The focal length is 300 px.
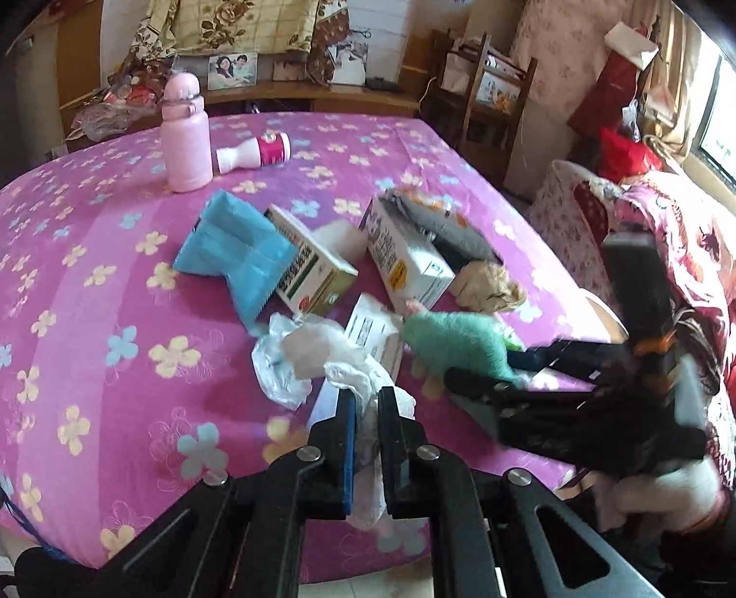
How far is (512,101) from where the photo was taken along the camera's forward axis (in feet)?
3.982

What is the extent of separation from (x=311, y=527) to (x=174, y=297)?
0.214 m

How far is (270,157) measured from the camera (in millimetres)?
385

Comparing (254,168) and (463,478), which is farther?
(254,168)

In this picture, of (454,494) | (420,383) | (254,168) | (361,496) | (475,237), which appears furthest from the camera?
(254,168)

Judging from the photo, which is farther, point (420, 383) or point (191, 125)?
point (191, 125)

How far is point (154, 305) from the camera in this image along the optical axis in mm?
215

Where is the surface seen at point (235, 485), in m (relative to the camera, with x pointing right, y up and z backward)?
(-0.035, -0.049, -0.062)

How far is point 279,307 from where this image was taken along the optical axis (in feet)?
0.782

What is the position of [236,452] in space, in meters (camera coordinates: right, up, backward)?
(-0.083, -0.096, -0.157)

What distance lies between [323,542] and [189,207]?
37.5 cm

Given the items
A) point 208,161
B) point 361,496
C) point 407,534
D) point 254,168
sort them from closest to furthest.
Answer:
point 361,496 → point 407,534 → point 208,161 → point 254,168

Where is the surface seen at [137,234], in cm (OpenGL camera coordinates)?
(-27.1, 8.3, -27.1)

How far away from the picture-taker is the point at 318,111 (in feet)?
3.977

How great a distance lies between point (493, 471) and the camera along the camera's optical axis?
0.177 meters

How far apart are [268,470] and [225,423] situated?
0.130 metres

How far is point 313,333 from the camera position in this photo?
152 millimetres

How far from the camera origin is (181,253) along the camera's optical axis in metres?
0.242

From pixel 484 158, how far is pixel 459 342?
1.521 meters

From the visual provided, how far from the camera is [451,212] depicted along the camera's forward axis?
23.0 cm

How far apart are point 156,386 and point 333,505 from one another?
183 mm

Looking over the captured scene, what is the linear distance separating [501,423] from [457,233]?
160 mm

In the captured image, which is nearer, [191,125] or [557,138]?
[191,125]
